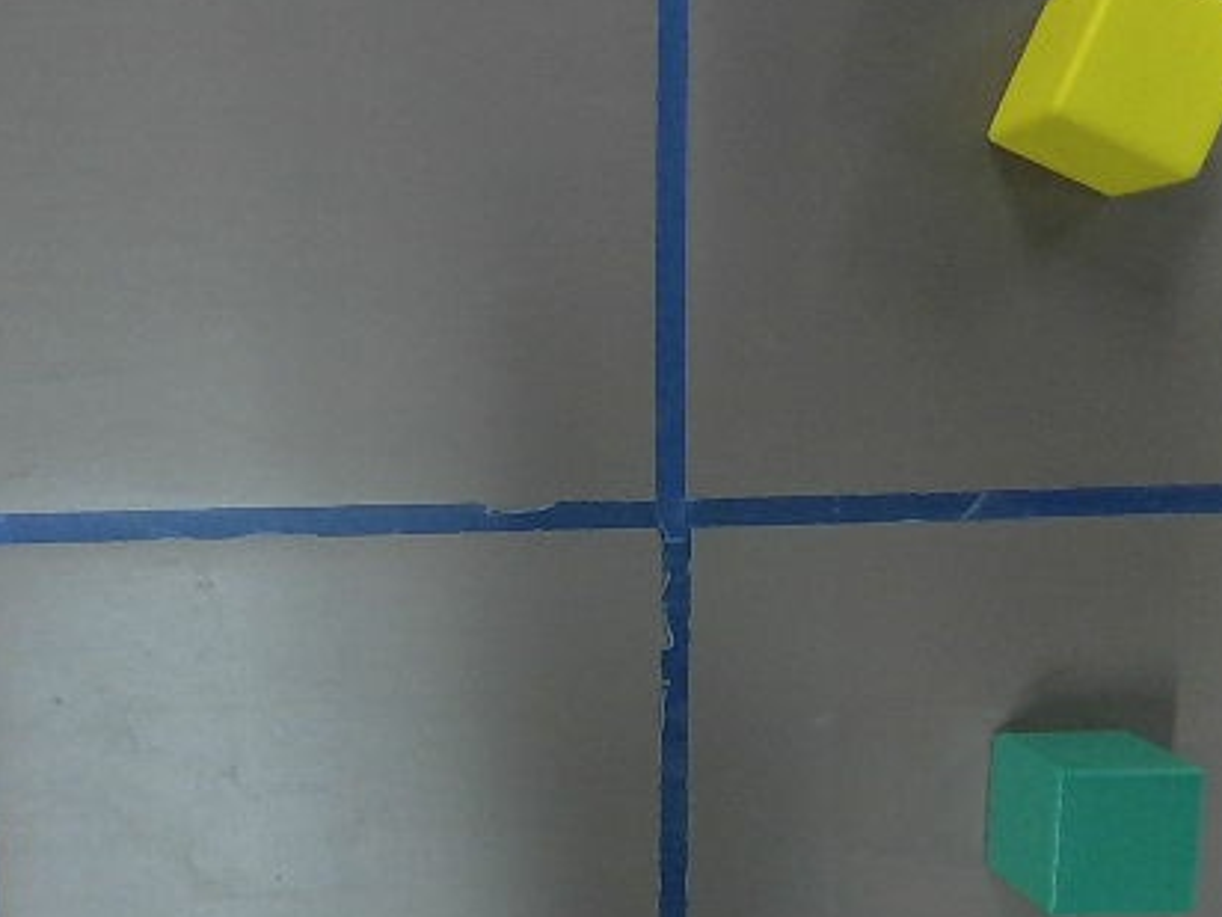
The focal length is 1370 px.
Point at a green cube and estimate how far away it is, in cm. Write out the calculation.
Pixel: (1095, 823)
Edge pixels: (986, 823), (1202, 823)
Span in pixels = 1202 − 986 = 216 px
Physical span ≈ 6.8 cm
Distance from the camera = focal length × physical span / span in pixels = 1370 × 6.8 / 216 = 43.1 cm
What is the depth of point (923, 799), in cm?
48.7
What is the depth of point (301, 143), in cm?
44.0
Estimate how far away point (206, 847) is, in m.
0.48
